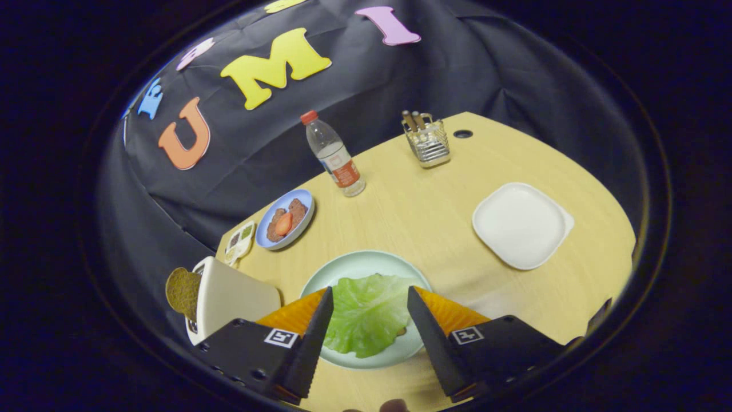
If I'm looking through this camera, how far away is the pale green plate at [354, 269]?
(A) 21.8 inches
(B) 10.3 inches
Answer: (B)
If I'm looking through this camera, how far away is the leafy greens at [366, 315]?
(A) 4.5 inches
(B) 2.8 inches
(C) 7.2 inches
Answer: (C)
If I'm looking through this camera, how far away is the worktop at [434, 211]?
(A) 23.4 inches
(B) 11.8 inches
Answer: (B)
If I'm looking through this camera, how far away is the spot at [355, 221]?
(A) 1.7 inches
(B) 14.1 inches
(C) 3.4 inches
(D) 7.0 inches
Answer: (B)
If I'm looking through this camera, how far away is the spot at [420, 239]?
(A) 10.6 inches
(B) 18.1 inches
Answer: (A)
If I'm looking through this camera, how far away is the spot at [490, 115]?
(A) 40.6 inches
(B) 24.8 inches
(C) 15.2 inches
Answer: (B)
